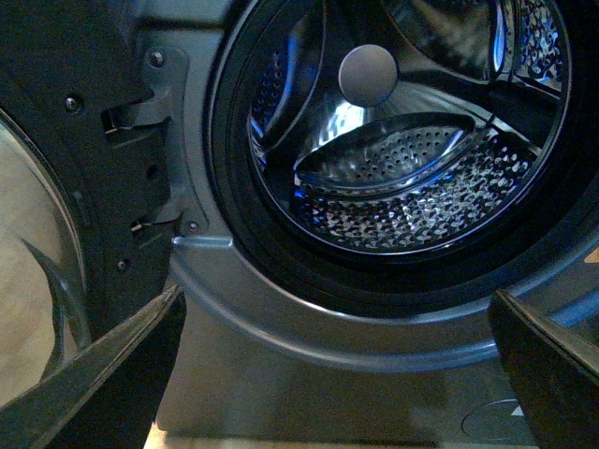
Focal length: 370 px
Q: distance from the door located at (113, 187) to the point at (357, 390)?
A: Roughly 0.381 m
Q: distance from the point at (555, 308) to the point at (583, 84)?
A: Roughly 0.227 m
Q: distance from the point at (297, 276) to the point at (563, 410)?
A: Roughly 0.322 m
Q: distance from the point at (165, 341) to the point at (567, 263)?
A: Roughly 0.410 m
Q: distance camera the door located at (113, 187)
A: Roughly 0.249 m
